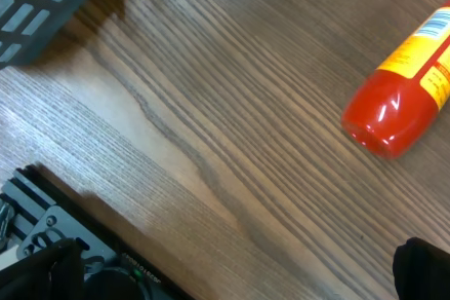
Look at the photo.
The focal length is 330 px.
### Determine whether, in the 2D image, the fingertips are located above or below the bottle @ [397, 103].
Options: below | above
below

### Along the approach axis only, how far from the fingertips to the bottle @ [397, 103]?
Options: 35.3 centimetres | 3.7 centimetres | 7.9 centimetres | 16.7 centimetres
16.7 centimetres

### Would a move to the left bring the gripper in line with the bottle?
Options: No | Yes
No

